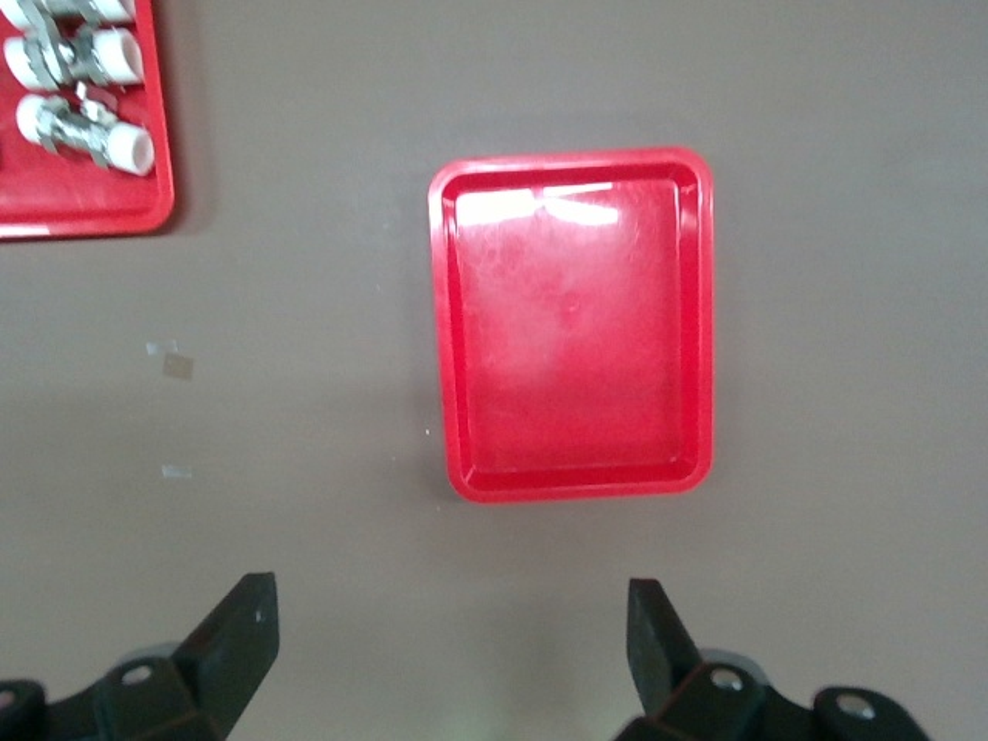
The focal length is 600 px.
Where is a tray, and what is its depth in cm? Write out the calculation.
Pixel: (575, 258)
Edge pixels: (568, 155), (588, 495)
Apparent size = √((588 − 568)² + (495 − 155)²) = 341 px
True size ≈ 32.9 cm
Distance = focal length × true size / apparent size = 600 × 32.9 / 341 = 57.9 cm
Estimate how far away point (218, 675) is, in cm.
11.8
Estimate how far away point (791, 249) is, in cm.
58.9
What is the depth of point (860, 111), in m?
0.567
